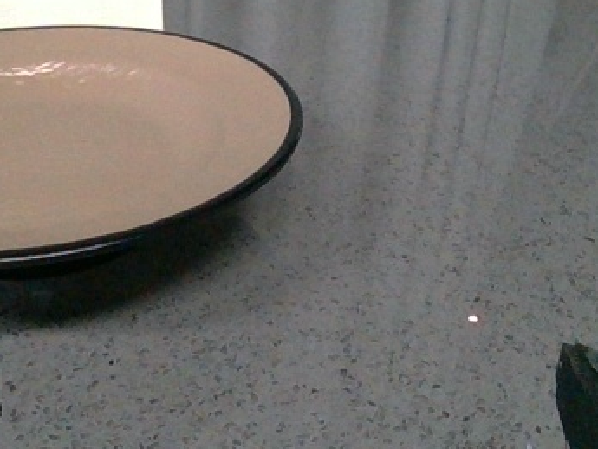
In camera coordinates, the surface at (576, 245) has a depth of 30.2 cm.
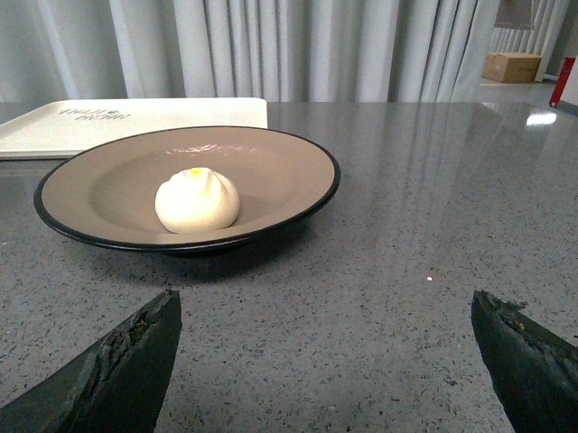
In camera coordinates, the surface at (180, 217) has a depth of 24.4 cm.
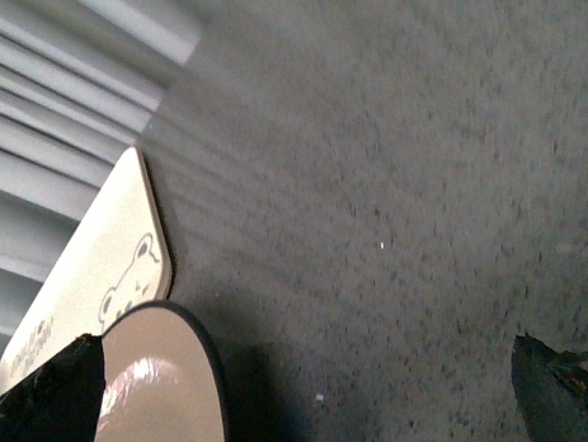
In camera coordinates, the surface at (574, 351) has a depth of 16.0 cm.
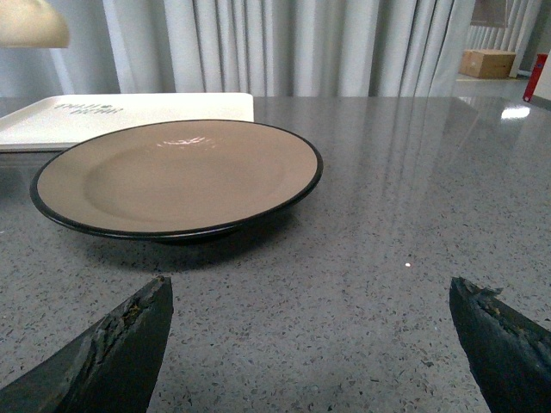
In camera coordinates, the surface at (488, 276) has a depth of 23.2 cm.
